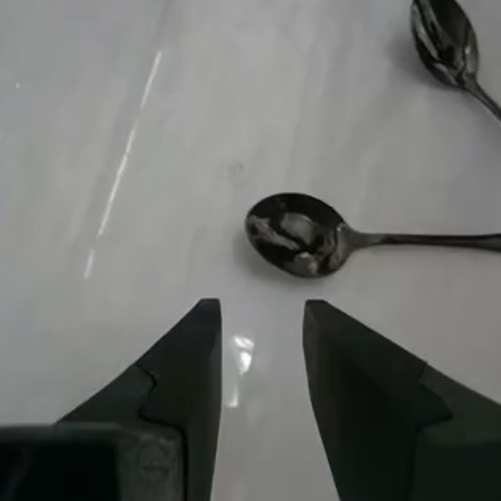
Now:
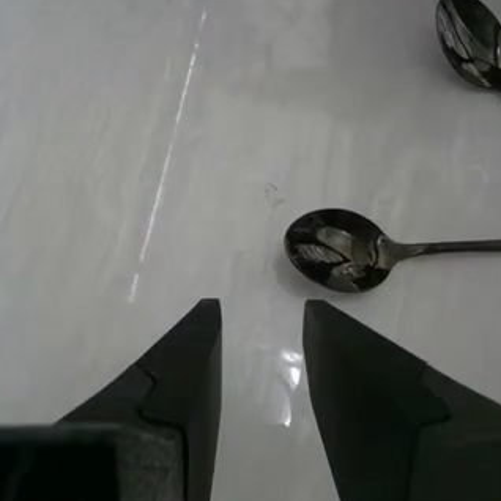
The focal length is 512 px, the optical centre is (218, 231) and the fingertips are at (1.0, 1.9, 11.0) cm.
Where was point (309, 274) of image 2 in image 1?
[268, 257]
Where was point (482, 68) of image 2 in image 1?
[451, 66]
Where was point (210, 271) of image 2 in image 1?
[171, 248]
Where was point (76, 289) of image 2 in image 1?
[31, 260]
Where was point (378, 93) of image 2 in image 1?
[347, 83]
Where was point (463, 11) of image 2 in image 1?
[437, 8]
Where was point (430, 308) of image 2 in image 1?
[385, 297]
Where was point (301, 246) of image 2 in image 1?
[262, 227]
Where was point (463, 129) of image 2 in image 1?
[427, 125]
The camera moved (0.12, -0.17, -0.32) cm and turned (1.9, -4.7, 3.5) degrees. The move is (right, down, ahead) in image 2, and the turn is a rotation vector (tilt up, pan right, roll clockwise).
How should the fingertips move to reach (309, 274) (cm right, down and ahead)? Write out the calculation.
Same point in image 1: (268, 257)
Lens distortion: small
Without the rotation = (268, 257) rotated by (-1.9, 4.7, -3.5) degrees = (313, 270)
Shift in x = 313 - 309 = 4 px, too small to triangulate
Estimated depth ~ 21.8 cm
Right of the camera = (x - centre x) * depth / focal length = (309 - 218) * 21.8 / 512 = 3.9 cm
Down from the camera = (y - centre y) * depth / focal length = (274 - 231) * 21.8 / 512 = 1.8 cm
Offset = (right, down, depth) - fingertips = (3.9, 1.8, 21.8) - (1.0, 1.9, 11.0) = (2.9, -0.1, 10.8) cm
Is that point where the fingertips would close? no
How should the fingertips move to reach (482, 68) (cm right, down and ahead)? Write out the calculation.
Same point in image 1: (451, 66)
Lens distortion: small
Without the rotation = (451, 66) rotated by (-1.9, 4.7, -3.5) degrees = (490, 63)
Shift in x = 490 - 482 = 8 px, too small to triangulate
Estimated depth ~ 26.2 cm
Right of the camera ~ 13.7 cm
Down from the camera ~ -8.4 cm
Offset = (right, down, depth) - fingertips = (13.7, -8.4, 26.2) - (1.0, 1.9, 11.0) = (12.7, -10.3, 15.2) cm
Is that point where the fingertips would close? no
